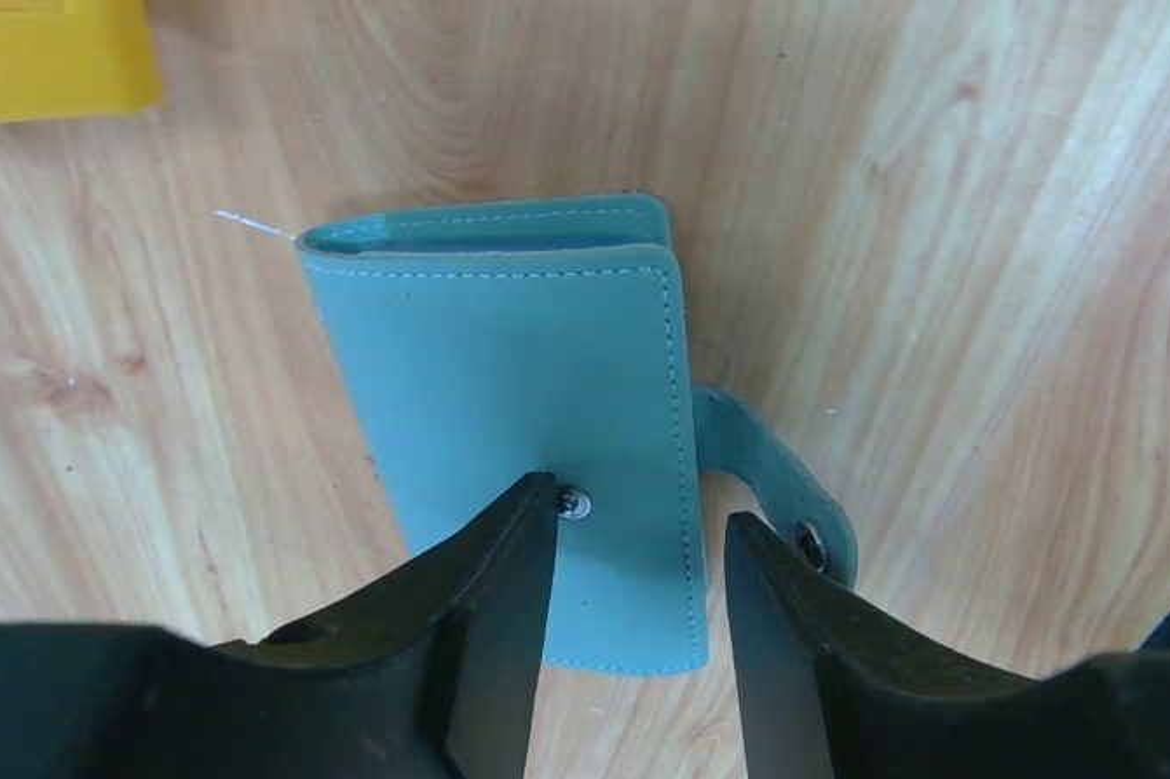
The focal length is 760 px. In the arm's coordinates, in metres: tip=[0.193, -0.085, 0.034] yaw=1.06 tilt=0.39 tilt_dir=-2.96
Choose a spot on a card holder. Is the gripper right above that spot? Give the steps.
Card holder: pixel (513, 366)
Where the gripper would land: (633, 516)
Offset right in the picture ≈ -0.022 m
Offset up in the picture ≈ 0.031 m
Picture right, in the arm's axes = (cos(yaw), sin(yaw)) = (cos(1.06), sin(1.06)) = (0.489, 0.872)
Picture up, in the arm's axes = (-sin(yaw), cos(yaw)) = (-0.872, 0.489)
Move = offset right · picture right + offset up · picture up = -0.022 · (0.489, 0.872) + 0.031 · (-0.872, 0.489) = (-0.038, -0.004) m
Target = tip + move = (0.193, -0.085) + (-0.038, -0.004) = (0.155, -0.089) m
Distance to move = √((-0.038)² + (-0.004)²) = 0.038 m
Lined up (within 0.02 m)? 0.038 ≥ 0.02, so no
